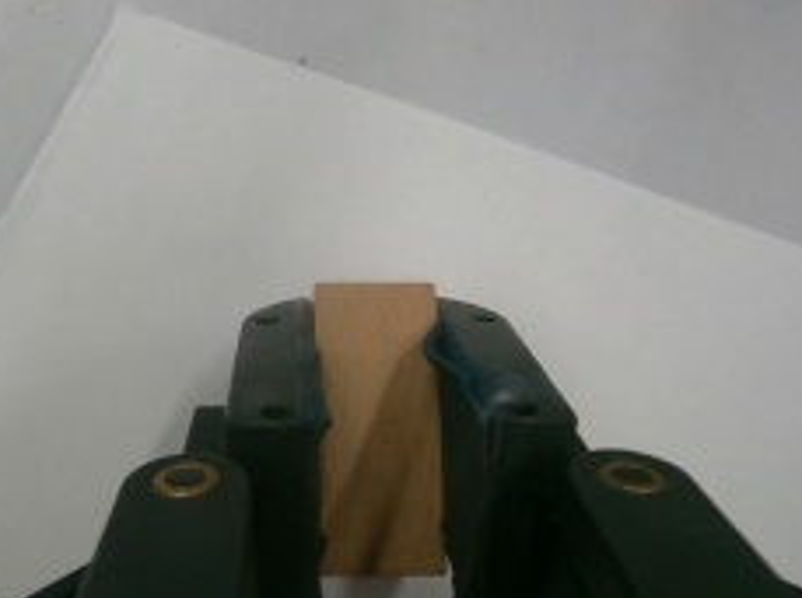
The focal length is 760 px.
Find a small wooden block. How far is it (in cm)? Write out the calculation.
Location: (379, 424)
Edges: (373, 286), (385, 576)
Apparent size = sqrt((385 - 373)**2 + (576 - 286)**2) = 290 px
Actual size ~ 3.8 cm
Distance from the camera = focal length * actual size / apparent size = 760 * 3.8 / 290 = 10.0 cm
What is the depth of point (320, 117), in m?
0.120
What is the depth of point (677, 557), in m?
0.066
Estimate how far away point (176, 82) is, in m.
0.120
